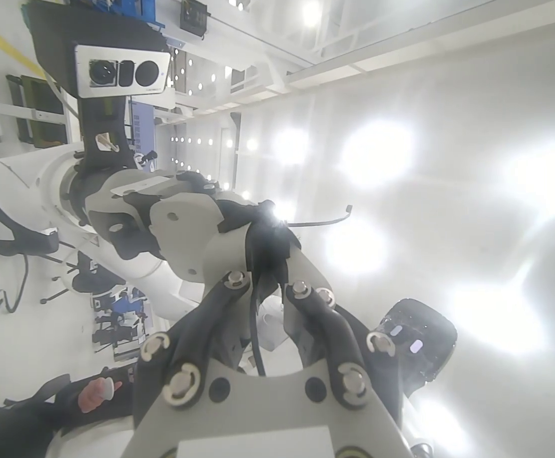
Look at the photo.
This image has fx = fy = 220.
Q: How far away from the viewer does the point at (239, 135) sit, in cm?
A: 626.1 centimetres.
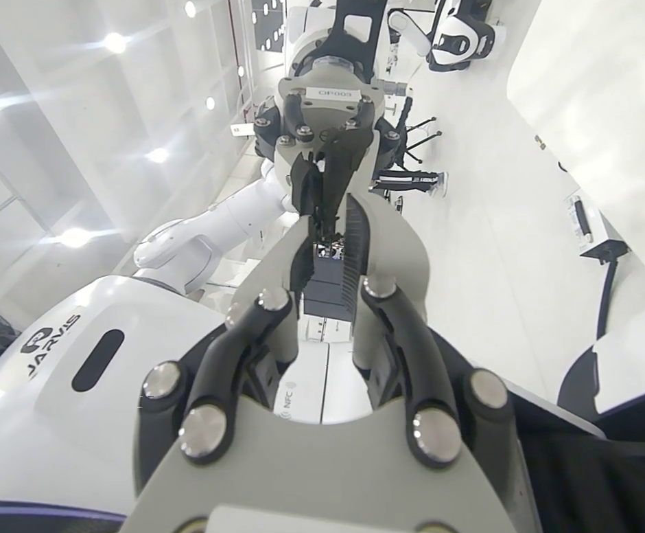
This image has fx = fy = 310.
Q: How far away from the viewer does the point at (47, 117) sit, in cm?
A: 364.1 centimetres.
